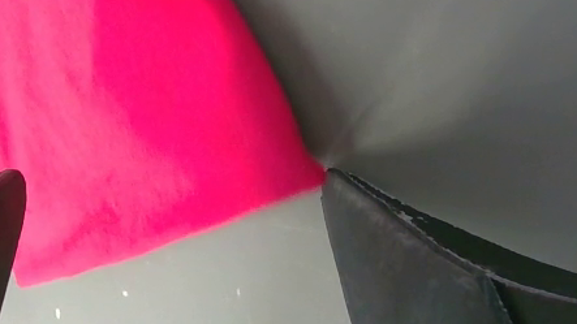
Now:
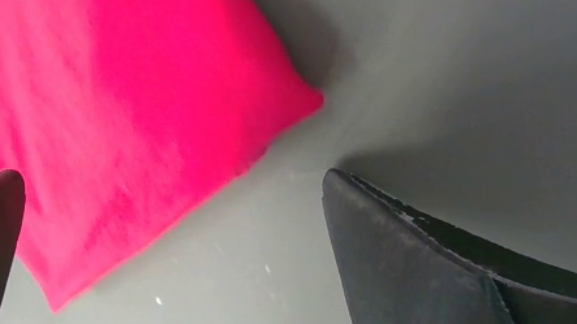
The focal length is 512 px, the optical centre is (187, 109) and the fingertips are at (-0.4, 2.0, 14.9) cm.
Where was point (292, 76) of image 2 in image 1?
[297, 143]
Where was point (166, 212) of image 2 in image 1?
[152, 238]
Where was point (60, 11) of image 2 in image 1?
[71, 32]
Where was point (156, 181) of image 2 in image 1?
[147, 207]
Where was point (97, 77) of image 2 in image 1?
[100, 101]
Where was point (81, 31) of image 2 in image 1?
[90, 56]
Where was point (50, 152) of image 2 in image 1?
[38, 153]
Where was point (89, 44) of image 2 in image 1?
[97, 70]
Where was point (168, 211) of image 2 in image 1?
[155, 237]
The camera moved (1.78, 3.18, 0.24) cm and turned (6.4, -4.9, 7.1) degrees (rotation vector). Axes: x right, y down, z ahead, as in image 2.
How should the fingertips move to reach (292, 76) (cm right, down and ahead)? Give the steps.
Match in image 1: (297, 143)
Lens distortion: small
Without the rotation = (297, 143) rotated by (-6.4, 4.9, -7.1) degrees = (353, 185)
Parallax in y = 185 - 76 = 109 px
Pixels from centre = 185 - 109 = 76 px
Depth = (focal length * move down - pixels from centre * move ahead) / parallax = (512 * 3.18 - 76 * 0.24) / 109 = (1628.16 - 18.24) / 109 = 1609.92 / 109 = 14.8 cm
Right of the camera = (x - centre x) * depth / focal length = (292 - 187) * 14.8 / 512 = 3.0 cm
Down from the camera = (y - centre y) * depth / focal length = (76 - 109) * 14.8 / 512 = -1.0 cm
From the fingertips = (right, down, depth) - fingertips = (3.0, -1.0, 14.8) - (-0.4, 2.0, 14.9) = (3.4, -3.0, -0.1) cm
Would the fingertips close on that exact spot? no
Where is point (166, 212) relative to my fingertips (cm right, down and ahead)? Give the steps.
Match in image 1: (152, 238)
Lens distortion: small
Without the rotation = (152, 238) rotated by (-6.4, 4.9, -7.1) degrees = (216, 301)
Parallax in y = 301 - 212 = 89 px
Pixels from centre = 301 - 109 = 192 px
Depth = (focal length * move down - pixels from centre * move ahead) / parallax = (512 * 3.18 - 192 * 0.24) / 89 = (1628.16 - 46.08) / 89 = 1582.08 / 89 = 17.8 cm
Right of the camera = (x - centre x) * depth / focal length = (166 - 187) * 17.8 / 512 = -0.7 cm
Down from the camera = (y - centre y) * depth / focal length = (212 - 109) * 17.8 / 512 = 3.6 cm
From the fingertips = (right, down, depth) - fingertips = (-0.7, 3.6, 17.8) - (-0.4, 2.0, 14.9) = (-0.3, 1.6, 2.9) cm
Would the fingertips close on that exact spot? no
